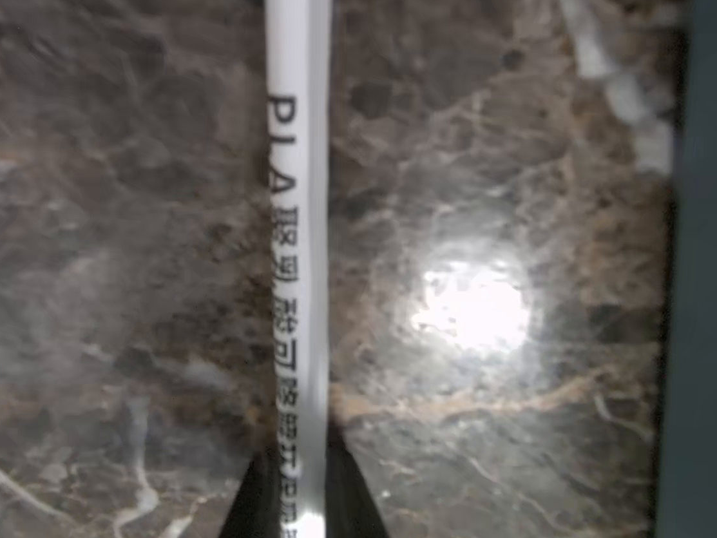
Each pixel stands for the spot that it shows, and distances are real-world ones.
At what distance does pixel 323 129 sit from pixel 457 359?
50 millimetres

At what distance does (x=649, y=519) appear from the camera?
0.385 ft

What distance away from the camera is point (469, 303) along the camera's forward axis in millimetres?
84

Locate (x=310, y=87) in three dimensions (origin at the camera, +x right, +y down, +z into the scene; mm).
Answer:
(-7, -25, 62)

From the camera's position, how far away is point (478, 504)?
0.110 metres

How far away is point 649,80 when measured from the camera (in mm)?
70

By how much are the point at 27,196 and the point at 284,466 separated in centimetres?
6.8

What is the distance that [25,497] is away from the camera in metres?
0.093

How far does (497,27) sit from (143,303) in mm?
72

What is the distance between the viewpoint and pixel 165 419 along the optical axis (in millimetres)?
88

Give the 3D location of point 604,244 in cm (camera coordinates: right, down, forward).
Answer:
(4.2, -0.4, 8.2)

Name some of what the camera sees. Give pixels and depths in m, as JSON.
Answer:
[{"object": "straw", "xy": [300, 48], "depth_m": 0.059}]

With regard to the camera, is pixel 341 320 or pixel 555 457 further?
pixel 555 457

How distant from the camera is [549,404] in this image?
3.85 inches

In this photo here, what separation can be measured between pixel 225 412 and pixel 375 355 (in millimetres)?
32

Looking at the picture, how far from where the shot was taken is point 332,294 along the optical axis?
0.261 ft

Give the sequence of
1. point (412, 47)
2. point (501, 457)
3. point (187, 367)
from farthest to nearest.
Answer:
point (501, 457) > point (187, 367) > point (412, 47)

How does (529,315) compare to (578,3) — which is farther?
(529,315)
